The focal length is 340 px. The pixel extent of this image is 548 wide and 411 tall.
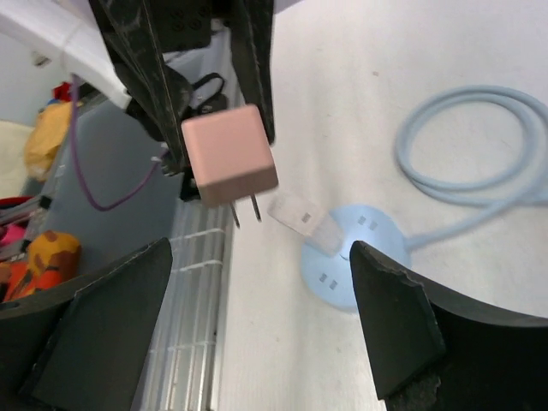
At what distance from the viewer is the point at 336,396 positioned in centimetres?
29.3

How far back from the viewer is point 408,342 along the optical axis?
8.6 centimetres

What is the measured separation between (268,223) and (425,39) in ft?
0.986

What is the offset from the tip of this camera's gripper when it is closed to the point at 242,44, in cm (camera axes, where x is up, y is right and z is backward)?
(10.2, -1.0, -2.2)

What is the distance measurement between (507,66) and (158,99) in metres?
0.361

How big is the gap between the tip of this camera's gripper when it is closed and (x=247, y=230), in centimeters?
28.1

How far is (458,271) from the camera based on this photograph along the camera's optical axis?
28.6 cm

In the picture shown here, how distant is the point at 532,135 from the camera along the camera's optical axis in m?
0.301

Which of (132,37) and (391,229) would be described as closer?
(132,37)

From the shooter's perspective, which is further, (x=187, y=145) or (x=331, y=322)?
(x=331, y=322)

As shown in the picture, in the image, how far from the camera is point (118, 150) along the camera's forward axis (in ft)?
2.350

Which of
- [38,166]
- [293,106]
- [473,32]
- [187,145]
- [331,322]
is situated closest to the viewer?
[187,145]

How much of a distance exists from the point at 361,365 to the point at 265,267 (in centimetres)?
14.8

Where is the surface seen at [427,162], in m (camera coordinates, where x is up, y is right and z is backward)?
(0.050, 0.158, -0.343)

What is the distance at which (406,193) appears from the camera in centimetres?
34.0

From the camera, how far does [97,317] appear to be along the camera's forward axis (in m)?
0.088

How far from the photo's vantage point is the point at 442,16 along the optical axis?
41.5 centimetres

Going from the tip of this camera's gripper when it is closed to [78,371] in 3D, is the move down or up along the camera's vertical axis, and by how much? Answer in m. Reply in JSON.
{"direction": "down", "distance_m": 0.022}

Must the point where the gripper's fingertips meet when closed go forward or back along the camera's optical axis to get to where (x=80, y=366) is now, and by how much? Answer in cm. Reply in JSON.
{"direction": "back", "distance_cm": 6.9}

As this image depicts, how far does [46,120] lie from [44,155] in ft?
0.536

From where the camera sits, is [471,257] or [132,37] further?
[471,257]

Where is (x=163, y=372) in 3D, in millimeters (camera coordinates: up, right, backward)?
(-196, -134, -402)

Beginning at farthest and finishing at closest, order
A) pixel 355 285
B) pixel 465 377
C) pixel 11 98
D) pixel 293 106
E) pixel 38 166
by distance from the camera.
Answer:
1. pixel 11 98
2. pixel 38 166
3. pixel 293 106
4. pixel 355 285
5. pixel 465 377

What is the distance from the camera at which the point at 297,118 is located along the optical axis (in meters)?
0.470

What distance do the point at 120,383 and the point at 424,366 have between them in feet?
0.284

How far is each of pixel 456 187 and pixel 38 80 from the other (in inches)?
78.82

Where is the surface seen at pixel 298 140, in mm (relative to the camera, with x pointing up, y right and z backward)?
(93, 32, -451)
